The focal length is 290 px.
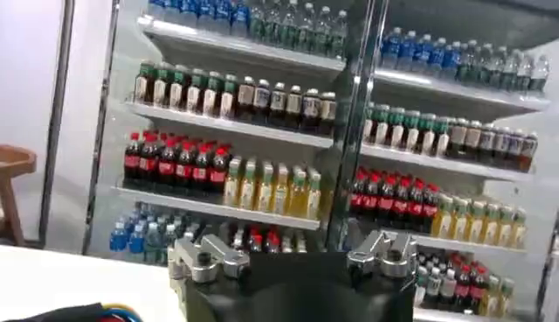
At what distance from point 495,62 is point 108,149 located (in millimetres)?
1770

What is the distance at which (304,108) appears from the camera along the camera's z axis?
126.0 cm

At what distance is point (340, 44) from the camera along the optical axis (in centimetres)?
127.0

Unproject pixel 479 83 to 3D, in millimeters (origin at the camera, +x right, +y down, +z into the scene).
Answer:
(918, -386, 1334)

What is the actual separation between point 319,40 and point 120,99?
866mm

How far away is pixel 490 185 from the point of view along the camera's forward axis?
1.661m

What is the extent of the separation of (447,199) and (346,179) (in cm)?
53.5

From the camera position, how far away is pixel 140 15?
1184mm

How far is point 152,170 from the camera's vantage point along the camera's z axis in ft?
3.987

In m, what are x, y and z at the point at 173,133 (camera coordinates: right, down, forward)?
(-0.550, -0.166, 1.450)

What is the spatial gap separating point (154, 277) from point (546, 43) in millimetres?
1946

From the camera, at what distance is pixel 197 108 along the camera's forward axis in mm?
1248

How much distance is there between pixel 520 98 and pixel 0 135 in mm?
2825

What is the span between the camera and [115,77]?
43.53 inches

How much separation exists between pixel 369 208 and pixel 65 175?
1776 millimetres

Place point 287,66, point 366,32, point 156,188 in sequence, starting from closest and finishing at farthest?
point 366,32 < point 156,188 < point 287,66

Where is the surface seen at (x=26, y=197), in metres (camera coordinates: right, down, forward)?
(-1.548, 0.184, 1.728)

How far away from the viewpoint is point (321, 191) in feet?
4.265

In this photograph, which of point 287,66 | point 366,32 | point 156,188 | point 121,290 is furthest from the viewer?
point 287,66

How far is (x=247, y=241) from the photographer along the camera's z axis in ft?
4.269

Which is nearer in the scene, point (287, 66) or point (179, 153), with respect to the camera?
point (179, 153)

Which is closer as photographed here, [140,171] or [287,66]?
[140,171]

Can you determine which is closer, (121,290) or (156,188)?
(121,290)
